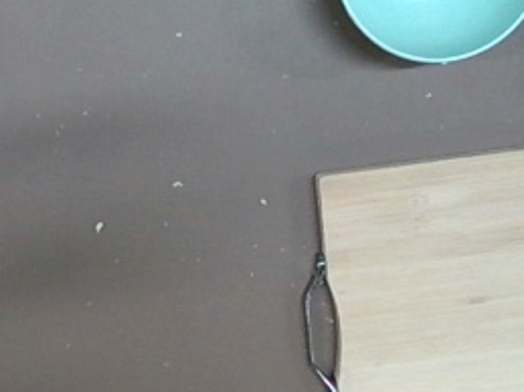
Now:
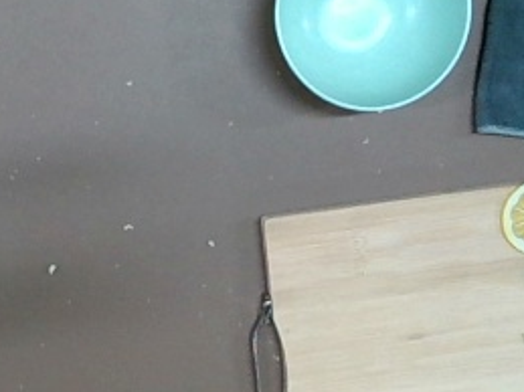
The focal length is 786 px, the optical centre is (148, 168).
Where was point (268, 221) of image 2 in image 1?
[323, 178]
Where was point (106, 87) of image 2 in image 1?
[155, 39]
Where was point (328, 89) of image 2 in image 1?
[390, 40]
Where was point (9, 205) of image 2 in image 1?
[55, 160]
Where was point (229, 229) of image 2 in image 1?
[282, 186]
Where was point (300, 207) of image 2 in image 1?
[357, 164]
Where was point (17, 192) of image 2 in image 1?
[63, 148]
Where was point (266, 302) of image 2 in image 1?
[320, 262]
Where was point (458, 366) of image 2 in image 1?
[522, 332]
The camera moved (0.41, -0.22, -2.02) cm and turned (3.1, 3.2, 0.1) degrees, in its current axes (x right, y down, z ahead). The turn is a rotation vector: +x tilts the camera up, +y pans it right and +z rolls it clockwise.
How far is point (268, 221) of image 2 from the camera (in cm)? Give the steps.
In image 1: (323, 178)
Lens distortion: small
Without the rotation = (323, 178) rotated by (-3.1, -3.2, -0.1) degrees = (278, 220)
Disparity in x = 278 − 268 = 10 px
Pixels from centre = 278 − 148 = 130 px
Depth = (focal length × move right − pixels from centre × move ahead) ÷ disparity = (786 × 0.41 − 130 × (-2.02)) ÷ 10 = (322.26 − (-262.6)) ÷ 10 = 584.86 ÷ 10 = 58.5 cm
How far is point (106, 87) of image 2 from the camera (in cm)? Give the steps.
In image 1: (155, 39)
Lens distortion: small
Without the rotation = (155, 39) rotated by (-3.1, -3.2, -0.1) degrees = (111, 82)
Disparity in x = 111 − 106 = 5 px, too small to triangulate
Depth ≈ 58.1 cm
